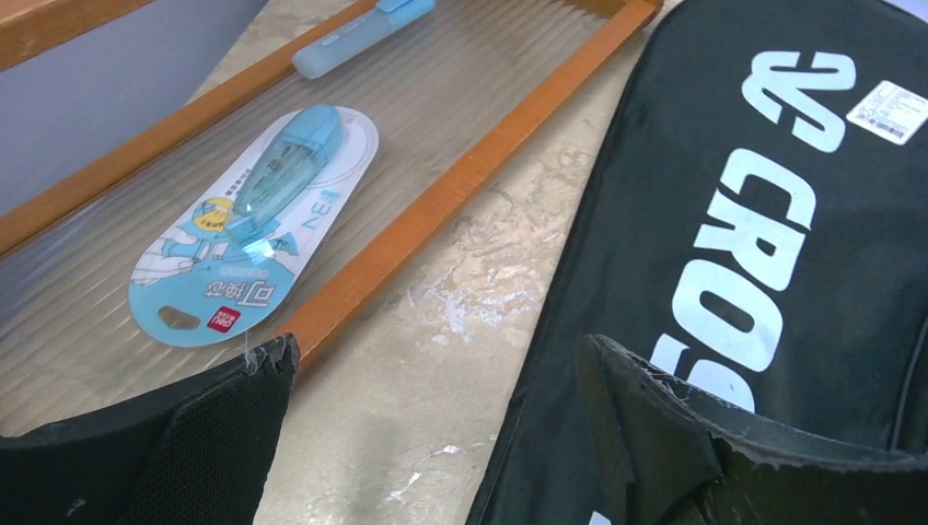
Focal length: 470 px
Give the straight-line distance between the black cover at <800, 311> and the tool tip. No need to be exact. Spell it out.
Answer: eighteen centimetres
